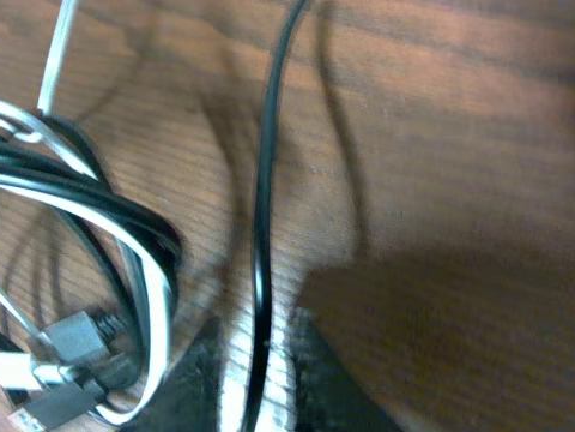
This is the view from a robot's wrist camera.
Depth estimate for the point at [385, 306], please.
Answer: 11.5 cm
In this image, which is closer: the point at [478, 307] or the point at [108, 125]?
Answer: the point at [478, 307]
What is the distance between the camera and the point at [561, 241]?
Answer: 10.6 cm
